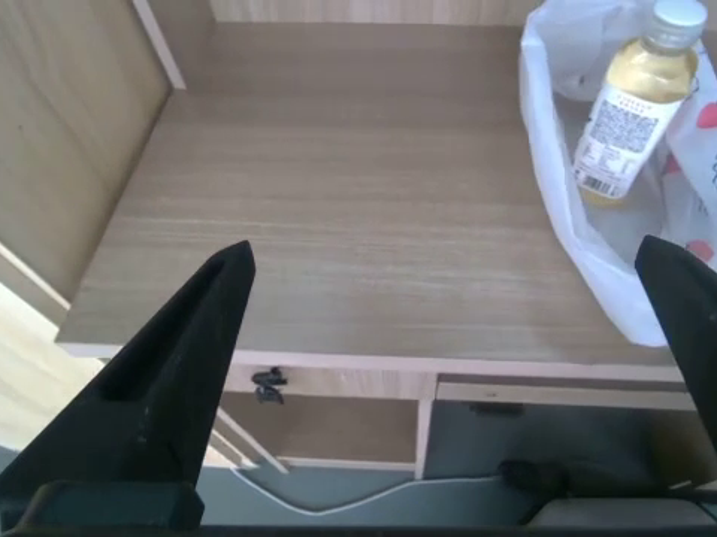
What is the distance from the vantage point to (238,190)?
51.8 cm

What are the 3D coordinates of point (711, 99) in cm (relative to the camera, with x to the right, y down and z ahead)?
(30.3, -14.6, 40.2)

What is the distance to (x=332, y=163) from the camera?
533 millimetres

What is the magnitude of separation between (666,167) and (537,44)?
180 millimetres

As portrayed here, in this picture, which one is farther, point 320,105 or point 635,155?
point 320,105

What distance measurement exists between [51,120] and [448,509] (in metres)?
0.943

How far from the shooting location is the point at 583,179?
0.469 meters

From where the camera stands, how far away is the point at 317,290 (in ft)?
1.457

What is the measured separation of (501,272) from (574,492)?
0.799 meters

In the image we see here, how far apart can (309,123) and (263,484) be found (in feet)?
2.625

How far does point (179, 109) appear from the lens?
595mm

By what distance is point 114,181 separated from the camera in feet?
1.746

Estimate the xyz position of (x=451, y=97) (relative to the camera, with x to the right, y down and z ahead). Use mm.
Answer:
(112, -202, 585)

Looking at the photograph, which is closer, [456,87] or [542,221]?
[542,221]

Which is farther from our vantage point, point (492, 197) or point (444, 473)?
point (444, 473)

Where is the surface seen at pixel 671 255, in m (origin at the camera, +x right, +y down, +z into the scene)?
(0.074, -0.003, 0.112)

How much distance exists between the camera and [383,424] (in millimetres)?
981

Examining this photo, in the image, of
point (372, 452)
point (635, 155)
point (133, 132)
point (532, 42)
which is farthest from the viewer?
point (372, 452)

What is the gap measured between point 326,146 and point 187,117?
0.560 ft

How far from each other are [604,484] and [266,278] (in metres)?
0.922

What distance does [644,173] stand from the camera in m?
0.494

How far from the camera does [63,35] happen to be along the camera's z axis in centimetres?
45.5

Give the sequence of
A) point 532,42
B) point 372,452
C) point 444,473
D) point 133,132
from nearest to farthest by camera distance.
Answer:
point 532,42 < point 133,132 < point 372,452 < point 444,473
